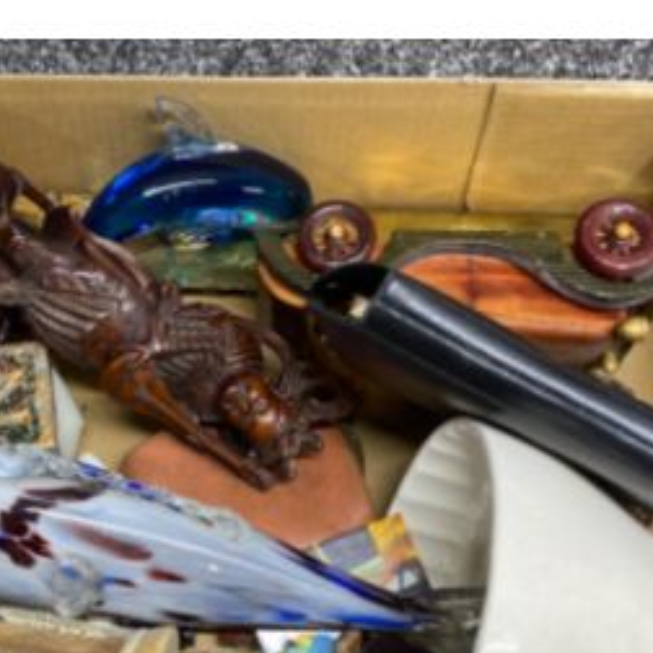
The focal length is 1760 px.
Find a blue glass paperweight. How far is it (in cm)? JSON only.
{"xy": [198, 187], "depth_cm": 74.5}
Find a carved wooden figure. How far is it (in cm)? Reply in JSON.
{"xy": [123, 325], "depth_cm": 71.5}
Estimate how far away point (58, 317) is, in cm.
71.9
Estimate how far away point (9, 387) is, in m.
0.722
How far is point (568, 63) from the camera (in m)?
0.929
